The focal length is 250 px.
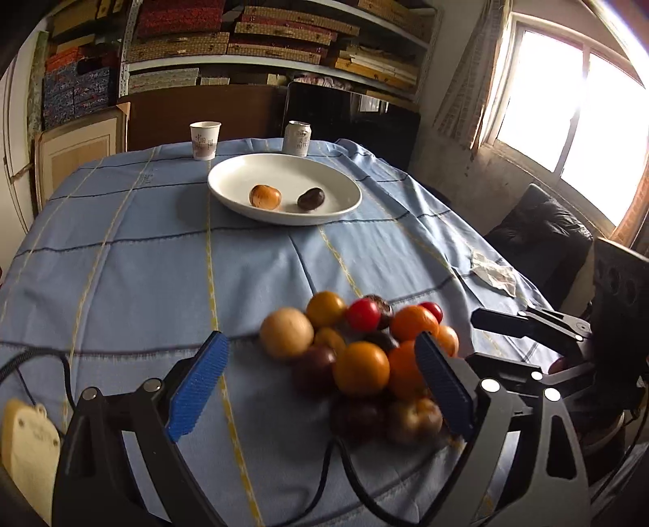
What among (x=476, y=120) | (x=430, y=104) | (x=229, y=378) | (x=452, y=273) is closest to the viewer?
(x=229, y=378)

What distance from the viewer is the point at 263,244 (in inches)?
12.00

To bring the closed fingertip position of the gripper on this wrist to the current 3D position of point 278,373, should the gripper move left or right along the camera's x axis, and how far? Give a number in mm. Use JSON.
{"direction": "left", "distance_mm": 34}

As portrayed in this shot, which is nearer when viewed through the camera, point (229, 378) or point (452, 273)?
point (229, 378)

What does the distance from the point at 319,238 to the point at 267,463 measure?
274 millimetres

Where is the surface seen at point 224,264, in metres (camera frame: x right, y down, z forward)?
(-0.108, -0.003, 0.266)

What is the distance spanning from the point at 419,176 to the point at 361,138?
1.871ft

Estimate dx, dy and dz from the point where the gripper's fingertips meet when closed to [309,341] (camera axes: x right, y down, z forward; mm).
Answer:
(-9, 26, 69)

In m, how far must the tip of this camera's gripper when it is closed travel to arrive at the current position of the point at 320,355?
0.05

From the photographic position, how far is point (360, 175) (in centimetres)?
56.8

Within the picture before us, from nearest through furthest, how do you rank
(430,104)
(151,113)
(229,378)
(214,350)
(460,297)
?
(214,350) → (229,378) → (460,297) → (151,113) → (430,104)

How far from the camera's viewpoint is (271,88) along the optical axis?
1.08m

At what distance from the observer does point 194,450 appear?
0.12 metres

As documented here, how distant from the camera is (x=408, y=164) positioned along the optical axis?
1.64 meters

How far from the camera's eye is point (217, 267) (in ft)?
0.85

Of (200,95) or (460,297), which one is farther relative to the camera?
(200,95)

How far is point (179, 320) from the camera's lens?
0.661 feet

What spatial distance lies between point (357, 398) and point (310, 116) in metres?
1.41

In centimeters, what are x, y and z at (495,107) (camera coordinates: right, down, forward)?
(114.2, -104.6, 107.7)

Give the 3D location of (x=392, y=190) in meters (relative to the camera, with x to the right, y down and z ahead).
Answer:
(0.166, -0.178, 0.546)

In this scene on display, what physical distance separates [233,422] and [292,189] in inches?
15.07

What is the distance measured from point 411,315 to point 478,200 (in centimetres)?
151.4

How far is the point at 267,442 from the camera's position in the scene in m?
0.14

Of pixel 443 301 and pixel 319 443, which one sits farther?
pixel 443 301

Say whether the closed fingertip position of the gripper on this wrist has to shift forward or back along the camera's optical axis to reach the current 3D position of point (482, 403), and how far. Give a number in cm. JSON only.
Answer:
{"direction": "back", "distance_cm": 7.1}

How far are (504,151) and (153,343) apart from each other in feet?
6.04

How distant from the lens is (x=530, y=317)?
0.495 feet
